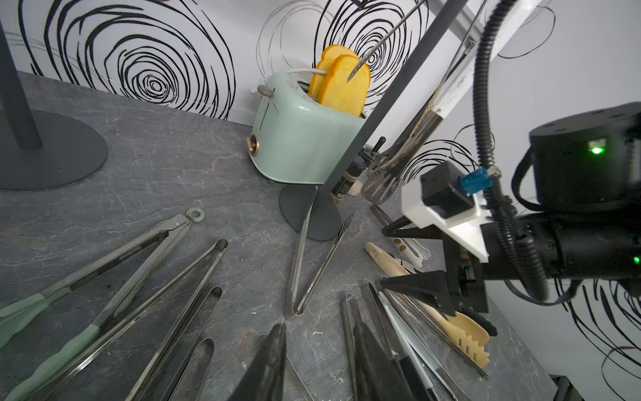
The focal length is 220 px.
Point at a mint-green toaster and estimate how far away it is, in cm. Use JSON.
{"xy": [299, 141], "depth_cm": 39.3}
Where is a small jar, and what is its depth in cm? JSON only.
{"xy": [346, 184], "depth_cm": 49.2}
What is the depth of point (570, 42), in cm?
52.7
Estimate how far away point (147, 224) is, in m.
0.292
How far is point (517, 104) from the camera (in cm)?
60.0
